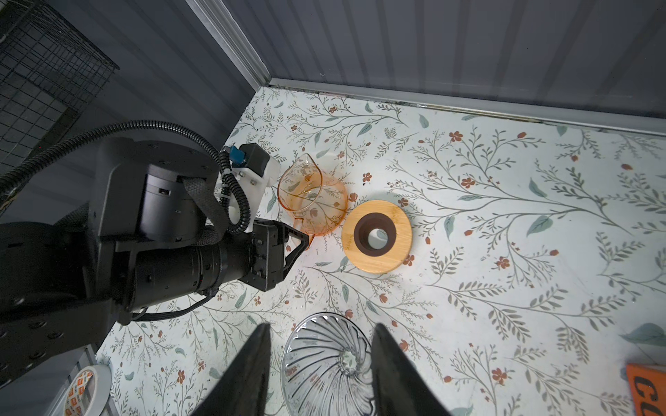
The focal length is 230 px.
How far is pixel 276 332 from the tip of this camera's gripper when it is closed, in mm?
313

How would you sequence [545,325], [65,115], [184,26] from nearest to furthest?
[545,325], [65,115], [184,26]

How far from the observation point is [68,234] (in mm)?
170

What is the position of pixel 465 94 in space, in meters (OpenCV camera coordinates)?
(0.246, -0.174, 0.398)

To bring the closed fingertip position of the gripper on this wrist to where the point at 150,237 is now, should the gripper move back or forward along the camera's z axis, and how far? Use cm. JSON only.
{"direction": "forward", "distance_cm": 6.9}

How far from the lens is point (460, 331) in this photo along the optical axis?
27.5 centimetres

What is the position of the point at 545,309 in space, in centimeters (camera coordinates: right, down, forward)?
(24.3, 10.9, 25.2)

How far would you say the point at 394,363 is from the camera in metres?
0.07

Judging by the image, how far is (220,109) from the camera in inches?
23.65

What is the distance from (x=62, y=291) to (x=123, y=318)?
0.04 meters

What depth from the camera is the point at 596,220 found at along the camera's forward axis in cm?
26.2

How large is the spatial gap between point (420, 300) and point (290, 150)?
353 mm

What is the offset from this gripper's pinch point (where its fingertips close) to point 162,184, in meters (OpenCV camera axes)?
(-0.103, -0.062, 0.058)

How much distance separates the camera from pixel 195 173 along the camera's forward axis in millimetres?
165

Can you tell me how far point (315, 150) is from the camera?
18.46 inches

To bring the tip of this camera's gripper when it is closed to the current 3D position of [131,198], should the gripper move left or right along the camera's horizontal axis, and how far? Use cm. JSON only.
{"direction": "left", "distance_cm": 12.0}

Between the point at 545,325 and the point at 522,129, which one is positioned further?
the point at 522,129

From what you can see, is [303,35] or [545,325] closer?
[545,325]

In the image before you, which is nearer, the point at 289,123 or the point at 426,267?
the point at 426,267

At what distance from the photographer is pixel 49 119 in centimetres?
28.7

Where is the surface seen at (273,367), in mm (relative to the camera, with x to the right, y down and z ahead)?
(-71, 231, 348)

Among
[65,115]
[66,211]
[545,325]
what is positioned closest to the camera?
[545,325]

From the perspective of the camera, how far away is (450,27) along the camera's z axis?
0.32 metres

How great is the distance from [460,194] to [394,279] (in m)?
0.14

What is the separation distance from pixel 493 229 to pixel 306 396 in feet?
1.05

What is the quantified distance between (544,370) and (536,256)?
109 mm

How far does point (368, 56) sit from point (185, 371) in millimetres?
622
